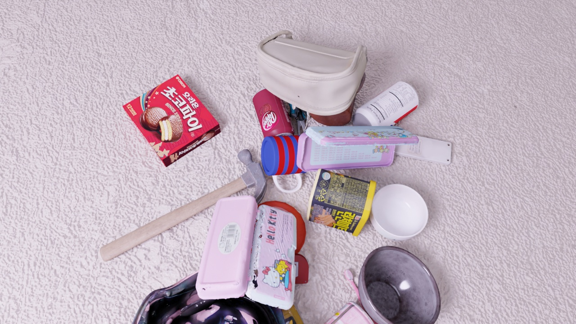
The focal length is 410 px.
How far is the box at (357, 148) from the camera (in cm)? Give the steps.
Edge pixels: (297, 142), (418, 142)
Real size ≈ 22.1 cm
Size in pixels = 418 - 297 = 121 px
Distance from the camera = focal length · real size / size in pixels = 410 · 22.1 / 121 = 74.9 cm
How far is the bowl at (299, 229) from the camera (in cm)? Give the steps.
Edge pixels: (261, 202), (298, 252)
Real size ≈ 11.6 cm
Size in pixels = √((298 - 261)² + (252 - 202)²) = 62 px
Distance from the camera = focal length · real size / size in pixels = 410 · 11.6 / 62 = 76.7 cm
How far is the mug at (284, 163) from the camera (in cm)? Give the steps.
Edge pixels: (282, 134), (282, 192)
Real size ≈ 11.1 cm
Size in pixels = 192 - 134 = 58 px
Distance from the camera = focal length · real size / size in pixels = 410 · 11.1 / 58 = 78.5 cm
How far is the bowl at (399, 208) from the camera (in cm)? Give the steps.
Edge pixels: (370, 213), (428, 212)
Real size ≈ 10.9 cm
Size in pixels = √((428 - 370)² + (213 - 212)²) = 58 px
Distance from the camera = focal length · real size / size in pixels = 410 · 10.9 / 58 = 77.1 cm
